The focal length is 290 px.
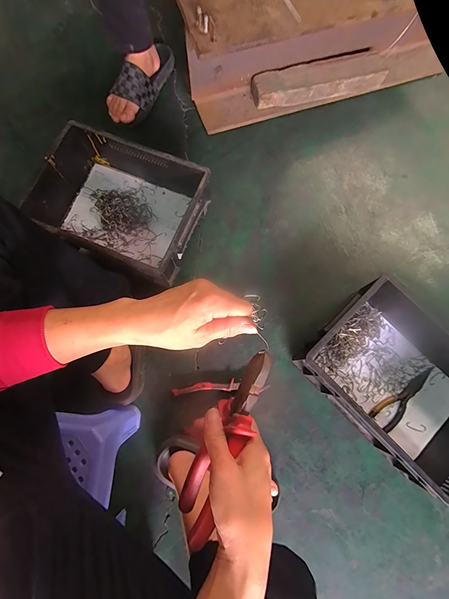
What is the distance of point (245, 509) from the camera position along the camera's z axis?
21.7 centimetres

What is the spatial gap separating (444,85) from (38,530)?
1267mm

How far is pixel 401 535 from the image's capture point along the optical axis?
567mm

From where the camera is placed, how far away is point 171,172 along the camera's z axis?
683 millimetres

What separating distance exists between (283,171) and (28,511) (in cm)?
80.7

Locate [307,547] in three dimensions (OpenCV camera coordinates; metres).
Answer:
(0.158, 0.477, 0.548)

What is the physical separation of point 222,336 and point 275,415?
1.338ft

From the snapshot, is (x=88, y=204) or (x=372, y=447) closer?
(x=372, y=447)

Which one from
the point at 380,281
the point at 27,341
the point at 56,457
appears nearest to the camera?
the point at 27,341

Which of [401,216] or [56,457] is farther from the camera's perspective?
[401,216]

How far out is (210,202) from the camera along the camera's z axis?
27.65 inches

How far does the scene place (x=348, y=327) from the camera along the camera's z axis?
633 millimetres

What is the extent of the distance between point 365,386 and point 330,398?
84mm

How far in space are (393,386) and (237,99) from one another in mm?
811

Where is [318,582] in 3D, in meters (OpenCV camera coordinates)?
(0.176, 0.531, 0.537)

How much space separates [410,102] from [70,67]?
932 mm

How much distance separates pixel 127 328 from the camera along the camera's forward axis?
0.852ft

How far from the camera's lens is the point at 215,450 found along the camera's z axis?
0.819ft

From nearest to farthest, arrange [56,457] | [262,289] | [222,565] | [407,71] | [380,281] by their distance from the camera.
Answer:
[222,565] → [56,457] → [380,281] → [262,289] → [407,71]

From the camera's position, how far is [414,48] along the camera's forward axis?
0.827 m

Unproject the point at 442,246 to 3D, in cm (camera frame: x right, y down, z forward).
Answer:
(52.9, -12.8, 71.3)

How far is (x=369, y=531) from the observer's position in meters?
0.567

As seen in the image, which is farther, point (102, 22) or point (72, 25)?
point (72, 25)
